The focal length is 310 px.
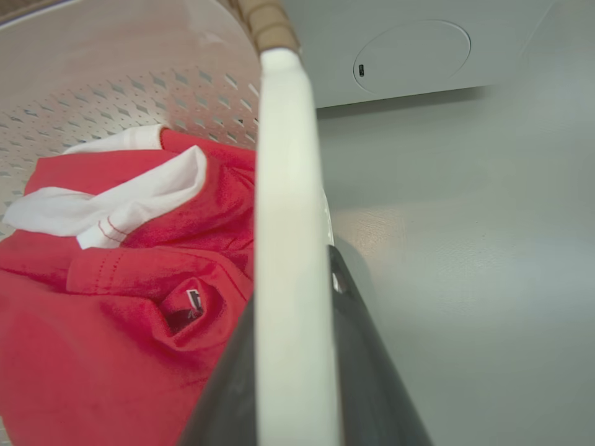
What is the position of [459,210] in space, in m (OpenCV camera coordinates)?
(0.128, -0.010, 0.235)

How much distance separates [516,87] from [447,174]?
0.307 ft

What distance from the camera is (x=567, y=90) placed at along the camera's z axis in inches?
9.06

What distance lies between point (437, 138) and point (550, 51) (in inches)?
4.55

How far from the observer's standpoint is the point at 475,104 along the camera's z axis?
0.833 ft

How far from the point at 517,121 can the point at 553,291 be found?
0.14 meters

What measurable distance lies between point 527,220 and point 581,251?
0.135 ft

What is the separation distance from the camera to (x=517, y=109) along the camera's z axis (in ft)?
0.79

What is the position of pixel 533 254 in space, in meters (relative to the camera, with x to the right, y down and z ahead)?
(0.175, 0.023, 0.213)

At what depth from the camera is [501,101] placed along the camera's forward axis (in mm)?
247

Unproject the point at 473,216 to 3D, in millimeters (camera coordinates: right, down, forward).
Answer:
(138, -5, 232)

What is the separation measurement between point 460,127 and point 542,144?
63mm

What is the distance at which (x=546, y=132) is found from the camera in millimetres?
230

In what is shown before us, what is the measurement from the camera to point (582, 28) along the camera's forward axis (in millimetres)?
235

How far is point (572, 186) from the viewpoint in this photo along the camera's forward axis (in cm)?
21.5

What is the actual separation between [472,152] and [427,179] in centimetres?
4.4

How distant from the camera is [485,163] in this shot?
0.24 m

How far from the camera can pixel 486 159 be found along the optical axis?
0.24 meters
